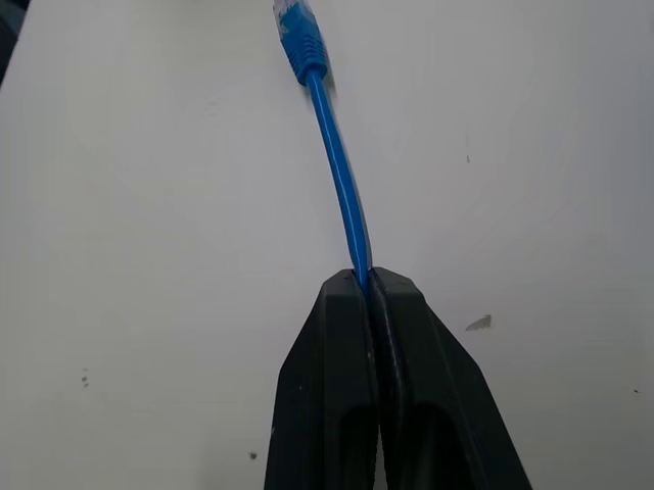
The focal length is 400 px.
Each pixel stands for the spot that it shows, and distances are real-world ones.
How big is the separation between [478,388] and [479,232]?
0.051 m

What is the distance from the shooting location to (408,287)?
8.0 centimetres

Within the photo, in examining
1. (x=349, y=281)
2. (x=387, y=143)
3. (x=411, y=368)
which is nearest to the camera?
(x=411, y=368)

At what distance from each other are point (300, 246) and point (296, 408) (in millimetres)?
52

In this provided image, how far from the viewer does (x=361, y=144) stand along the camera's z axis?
0.389 feet

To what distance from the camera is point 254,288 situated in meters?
0.106

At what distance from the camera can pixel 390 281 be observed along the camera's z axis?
8.4 centimetres

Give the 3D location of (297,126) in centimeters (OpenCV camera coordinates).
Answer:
(-0.7, -3.6, 12.2)

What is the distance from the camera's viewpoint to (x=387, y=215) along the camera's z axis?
0.109 m

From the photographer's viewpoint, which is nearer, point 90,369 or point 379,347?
point 379,347

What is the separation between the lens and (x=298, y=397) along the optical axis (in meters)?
0.062

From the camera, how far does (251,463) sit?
0.300 feet

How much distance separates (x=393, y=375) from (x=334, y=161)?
62mm

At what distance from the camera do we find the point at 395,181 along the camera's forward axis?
4.42 inches

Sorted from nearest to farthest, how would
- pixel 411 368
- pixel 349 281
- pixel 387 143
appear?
pixel 411 368
pixel 349 281
pixel 387 143

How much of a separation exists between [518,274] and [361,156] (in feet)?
0.173

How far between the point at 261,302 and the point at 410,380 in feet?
0.171

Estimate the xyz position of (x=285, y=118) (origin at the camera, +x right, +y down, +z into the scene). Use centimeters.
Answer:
(-1.1, -3.9, 12.4)

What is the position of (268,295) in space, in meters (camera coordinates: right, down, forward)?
(-0.014, 0.013, 0.104)

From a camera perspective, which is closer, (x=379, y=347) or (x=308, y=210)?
(x=379, y=347)

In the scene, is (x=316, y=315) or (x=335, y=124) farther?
(x=335, y=124)

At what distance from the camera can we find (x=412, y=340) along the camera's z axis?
0.067m

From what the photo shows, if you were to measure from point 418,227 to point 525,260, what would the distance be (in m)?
0.028
